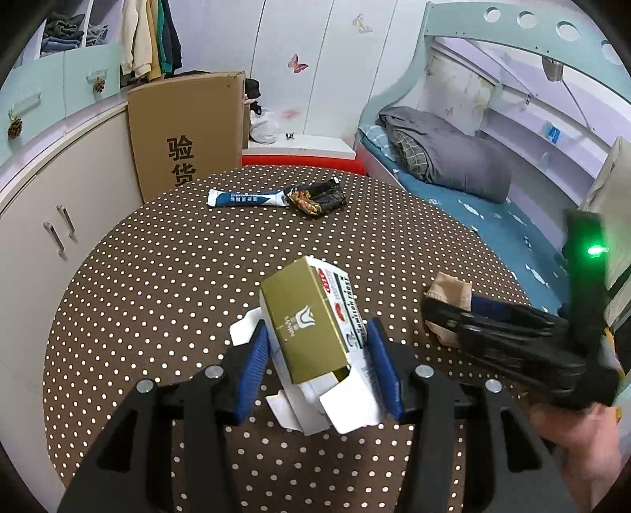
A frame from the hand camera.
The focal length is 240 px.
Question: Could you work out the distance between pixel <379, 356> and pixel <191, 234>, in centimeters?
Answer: 21.7

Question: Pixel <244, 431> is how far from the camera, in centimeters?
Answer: 11.8

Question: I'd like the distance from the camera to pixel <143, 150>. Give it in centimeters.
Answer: 68.2

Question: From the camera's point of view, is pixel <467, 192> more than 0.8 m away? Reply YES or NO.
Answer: YES

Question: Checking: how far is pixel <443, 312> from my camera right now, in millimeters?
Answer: 152

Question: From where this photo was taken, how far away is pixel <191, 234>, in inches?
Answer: 8.9

